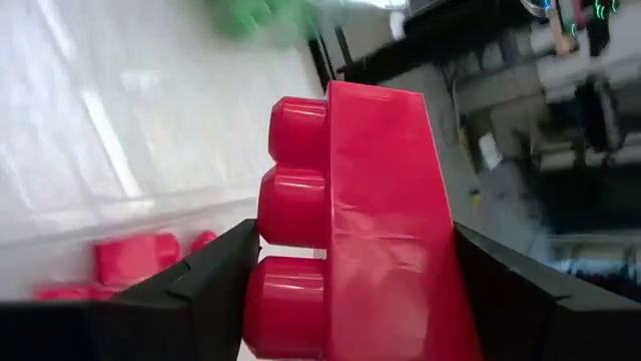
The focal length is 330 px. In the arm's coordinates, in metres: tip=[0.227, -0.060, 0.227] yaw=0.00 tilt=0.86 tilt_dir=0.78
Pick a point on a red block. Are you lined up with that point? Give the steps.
Red block: pixel (134, 256)
Where the gripper would land if it went straight down: (352, 236)
Error right in the image ≈ -0.023 m
Error up in the image ≈ -0.012 m
Image right, in the arm's axes = (cos(yaw), sin(yaw)) = (cos(0.00), sin(0.00)) = (1.000, 0.000)
Image up, in the arm's axes = (-sin(yaw), cos(yaw)) = (0.000, 1.000)
Move = error right × image right + error up × image up = -0.023 × (1.000, 0.000) + (-0.012) × (0.000, 1.000) = (-0.023, -0.012) m
Target = tip + move = (0.227, -0.060) + (-0.023, -0.012) = (0.204, -0.072) m
Length of the move = √((-0.023)² + (-0.012)²) = 0.026 m
Lined up (within 0.02 m)? 0.026 ≥ 0.02, so no
